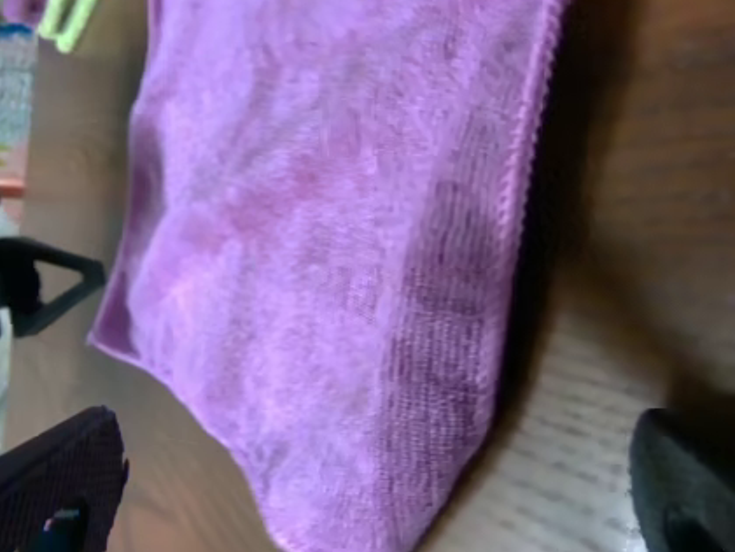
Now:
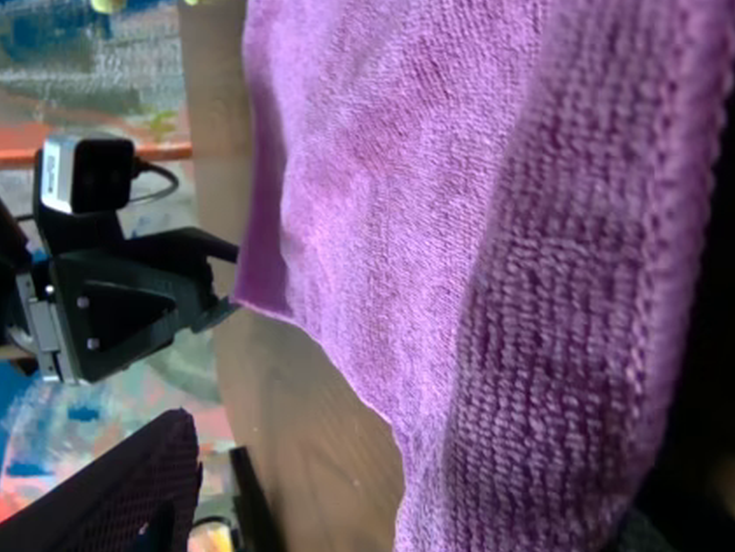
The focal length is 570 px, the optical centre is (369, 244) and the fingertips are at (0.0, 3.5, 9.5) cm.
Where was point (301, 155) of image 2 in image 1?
[180, 216]
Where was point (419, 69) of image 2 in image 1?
[298, 174]
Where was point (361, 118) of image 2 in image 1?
[245, 198]
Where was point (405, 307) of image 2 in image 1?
[258, 347]
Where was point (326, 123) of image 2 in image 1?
[211, 196]
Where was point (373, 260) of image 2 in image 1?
[237, 308]
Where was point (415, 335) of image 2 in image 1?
[265, 369]
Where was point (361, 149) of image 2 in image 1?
[240, 221]
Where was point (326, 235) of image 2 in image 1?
[189, 287]
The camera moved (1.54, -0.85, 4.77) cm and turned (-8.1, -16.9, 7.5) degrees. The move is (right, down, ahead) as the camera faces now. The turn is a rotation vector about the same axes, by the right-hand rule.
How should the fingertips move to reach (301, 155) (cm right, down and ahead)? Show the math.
In image 1: (180, 216)
Lens distortion: small
With the camera's turn undone = (180, 216) rotated by (8.1, 16.9, -7.5) degrees = (346, 151)
Disparity in x = 346 - 301 = 45 px
Pixels from centre = 346 - 369 = -23 px
Depth = (focal length * move right - pixels from centre * move ahead) / disparity = (570 * 1.54 - (-23) * 4.77) / 45 = (877.8 - (-109.71)) / 45 = 987.51 / 45 = 21.9 cm
Right of the camera = (x - centre x) * depth / focal length = (301 - 369) * 21.9 / 570 = -2.6 cm
Down from the camera = (y - centre y) * depth / focal length = (155 - 244) * 21.9 / 570 = -3.4 cm
Offset = (right, down, depth) - fingertips = (-2.6, -3.4, 21.9) - (0.0, 3.5, 9.5) = (-2.6, -6.9, 12.4) cm
Would the fingertips close on that exact spot? no
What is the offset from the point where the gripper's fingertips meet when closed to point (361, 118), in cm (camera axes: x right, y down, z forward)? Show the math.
In image 1: (245, 198)
Lens distortion: small
With the camera's turn undone = (245, 198) rotated by (8.1, 16.9, -7.5) degrees = (404, 123)
Disparity in x = 404 - 361 = 43 px
Pixels from centre = 404 - 369 = 35 px
Depth = (focal length * move right - pixels from centre * move ahead) / disparity = (570 * 1.54 - 35 * 4.77) / 43 = (877.8 - 166.95) / 43 = 710.85 / 43 = 16.5 cm
Right of the camera = (x - centre x) * depth / focal length = (361 - 369) * 16.5 / 570 = -0.2 cm
Down from the camera = (y - centre y) * depth / focal length = (118 - 244) * 16.5 / 570 = -3.6 cm
Offset = (right, down, depth) - fingertips = (-0.2, -3.6, 16.5) - (0.0, 3.5, 9.5) = (-0.2, -7.1, 7.0) cm
Would the fingertips close on that exact spot? no
